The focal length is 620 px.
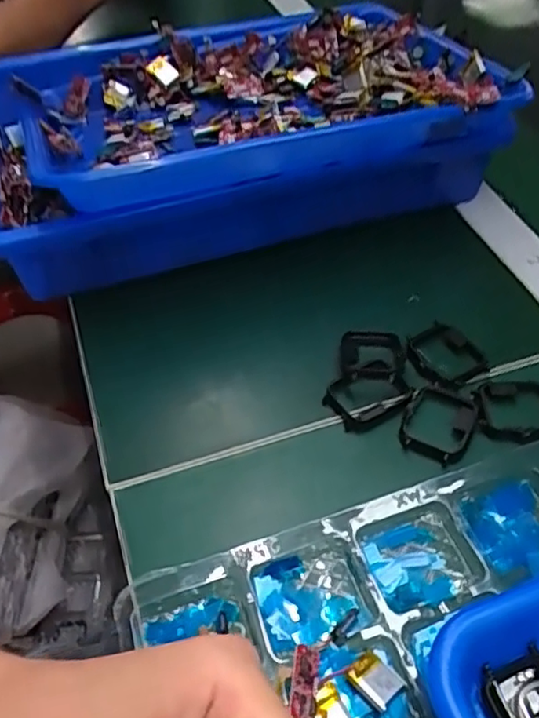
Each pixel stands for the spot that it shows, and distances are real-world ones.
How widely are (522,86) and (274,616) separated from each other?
1.175 feet

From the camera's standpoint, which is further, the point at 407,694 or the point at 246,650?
the point at 407,694

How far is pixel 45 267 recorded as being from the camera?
1.302 feet

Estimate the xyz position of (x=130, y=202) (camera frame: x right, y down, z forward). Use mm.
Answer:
(-81, -91, 373)

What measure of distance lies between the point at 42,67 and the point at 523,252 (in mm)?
467

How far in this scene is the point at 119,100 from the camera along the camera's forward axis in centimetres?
55.5

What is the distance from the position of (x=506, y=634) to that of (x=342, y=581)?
77 millimetres

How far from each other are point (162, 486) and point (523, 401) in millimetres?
210

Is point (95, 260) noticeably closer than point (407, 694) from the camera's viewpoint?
No

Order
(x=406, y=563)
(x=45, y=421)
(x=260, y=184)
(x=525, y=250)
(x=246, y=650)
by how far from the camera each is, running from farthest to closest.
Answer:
(x=45, y=421), (x=525, y=250), (x=260, y=184), (x=406, y=563), (x=246, y=650)

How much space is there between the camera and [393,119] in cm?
37.8

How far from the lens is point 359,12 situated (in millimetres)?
551

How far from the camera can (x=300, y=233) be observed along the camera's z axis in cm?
44.3

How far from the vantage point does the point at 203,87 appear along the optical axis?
0.526m

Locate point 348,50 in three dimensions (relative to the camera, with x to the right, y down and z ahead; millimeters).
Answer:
(67, -257, 534)

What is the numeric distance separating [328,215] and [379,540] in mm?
235

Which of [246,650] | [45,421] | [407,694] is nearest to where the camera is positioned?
[246,650]

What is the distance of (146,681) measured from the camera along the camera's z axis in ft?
0.572

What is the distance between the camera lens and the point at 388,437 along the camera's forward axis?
340 millimetres

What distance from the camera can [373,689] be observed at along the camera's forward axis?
0.242 m

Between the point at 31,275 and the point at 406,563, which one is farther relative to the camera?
the point at 31,275

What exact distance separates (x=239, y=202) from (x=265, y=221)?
0.095 feet

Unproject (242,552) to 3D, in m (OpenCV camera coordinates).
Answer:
(-0.012, 0.090, 0.284)
